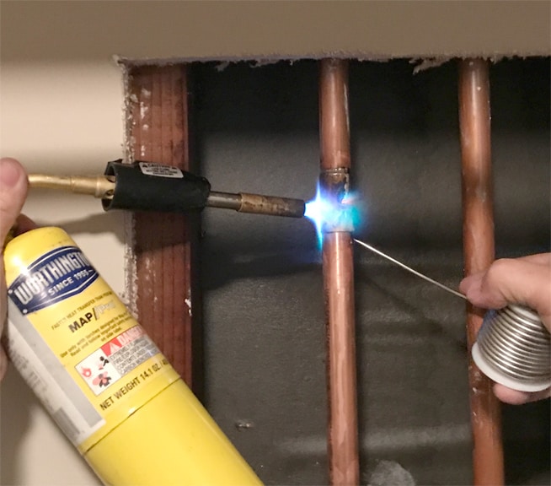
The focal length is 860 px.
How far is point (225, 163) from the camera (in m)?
0.759
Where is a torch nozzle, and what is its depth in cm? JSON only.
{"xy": [163, 191], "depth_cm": 56.2}
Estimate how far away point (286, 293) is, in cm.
76.9
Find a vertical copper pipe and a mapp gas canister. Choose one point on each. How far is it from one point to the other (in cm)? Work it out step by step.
Vertical copper pipe: at (479, 255), depth: about 65.6 cm
Mapp gas canister: at (105, 375), depth: about 52.2 cm
Difference across the image: about 26.8 cm
Depth difference = 65.6 - 52.2 = 13.4 cm
Straight-line distance = sqrt(difference across the image^2 + depth difference^2) = sqrt(26.8^2 + 13.4^2) = 30.0 cm
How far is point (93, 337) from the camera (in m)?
0.523
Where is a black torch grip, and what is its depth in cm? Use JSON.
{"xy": [155, 188], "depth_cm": 55.9}
